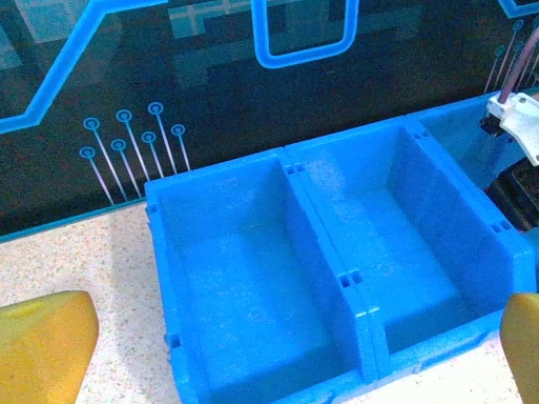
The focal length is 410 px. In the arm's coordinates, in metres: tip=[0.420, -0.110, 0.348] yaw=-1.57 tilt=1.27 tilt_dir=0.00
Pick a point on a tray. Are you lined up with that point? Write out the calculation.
Tray: at (358, 281)
Where the gripper would land, going straight down: below the image
Offset right in the image: about 0.054 m
Offset up in the image: about 0.137 m
Image right, in the arm's axes = (cos(yaw), sin(yaw)) = (cos(-1.57), sin(-1.57)) = (0.001, -1.000)
Image up, in the arm's axes = (-sin(yaw), cos(yaw)) = (1.000, 0.001)
Move = offset right * image right + offset up * image up = 0.054 * (0.001, -1.000) + 0.137 * (1.000, 0.001) = (0.137, -0.054) m
New position = tip + move = (0.420, -0.110) + (0.137, -0.054) = (0.557, -0.164) m
Length of the move = sqrt(0.137^2 + (-0.054)^2) = 0.147 m
Lined up (within 0.02 m)? 0.147 >= 0.02, so no
